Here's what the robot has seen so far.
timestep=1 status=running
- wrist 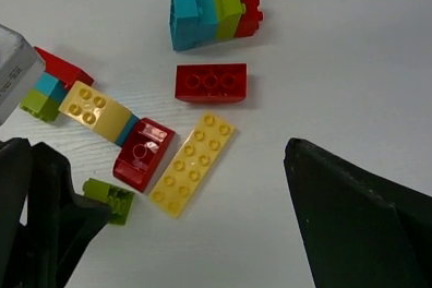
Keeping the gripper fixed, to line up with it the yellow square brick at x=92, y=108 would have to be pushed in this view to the right.
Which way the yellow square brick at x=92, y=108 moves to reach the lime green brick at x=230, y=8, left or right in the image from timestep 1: right.
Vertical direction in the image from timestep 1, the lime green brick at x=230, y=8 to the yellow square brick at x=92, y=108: down.
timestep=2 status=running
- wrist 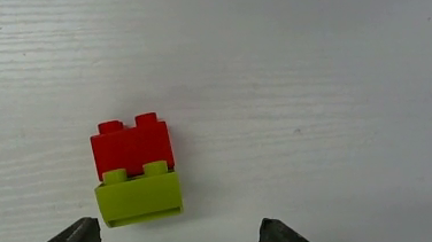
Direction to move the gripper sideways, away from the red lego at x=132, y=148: right.
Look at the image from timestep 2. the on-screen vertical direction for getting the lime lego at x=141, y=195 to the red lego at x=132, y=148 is up
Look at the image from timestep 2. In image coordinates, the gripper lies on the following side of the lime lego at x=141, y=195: right.
